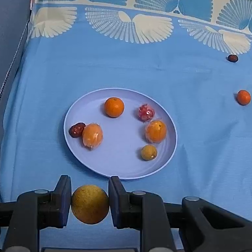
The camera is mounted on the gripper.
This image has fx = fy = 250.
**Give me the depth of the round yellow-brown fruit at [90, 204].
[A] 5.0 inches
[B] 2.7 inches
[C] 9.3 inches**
[A] 5.0 inches

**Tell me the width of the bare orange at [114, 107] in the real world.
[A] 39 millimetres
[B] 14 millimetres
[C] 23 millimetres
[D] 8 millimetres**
[A] 39 millimetres

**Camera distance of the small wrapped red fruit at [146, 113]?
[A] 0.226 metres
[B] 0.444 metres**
[B] 0.444 metres

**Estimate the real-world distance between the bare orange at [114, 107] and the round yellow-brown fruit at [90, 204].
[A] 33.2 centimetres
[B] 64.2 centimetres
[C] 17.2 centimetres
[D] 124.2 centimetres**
[A] 33.2 centimetres

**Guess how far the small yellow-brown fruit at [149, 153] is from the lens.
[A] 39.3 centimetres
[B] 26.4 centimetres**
[A] 39.3 centimetres

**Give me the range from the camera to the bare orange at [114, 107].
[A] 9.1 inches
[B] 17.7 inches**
[B] 17.7 inches

